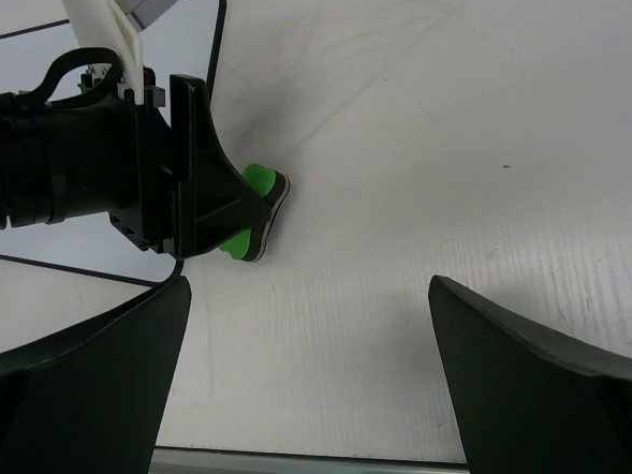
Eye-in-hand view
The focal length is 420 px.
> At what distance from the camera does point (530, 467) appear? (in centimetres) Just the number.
8.3
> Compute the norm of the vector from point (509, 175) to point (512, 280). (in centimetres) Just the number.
6.8
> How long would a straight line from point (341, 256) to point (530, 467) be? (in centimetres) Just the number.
23.1
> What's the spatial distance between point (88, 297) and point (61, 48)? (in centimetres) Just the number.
32.0
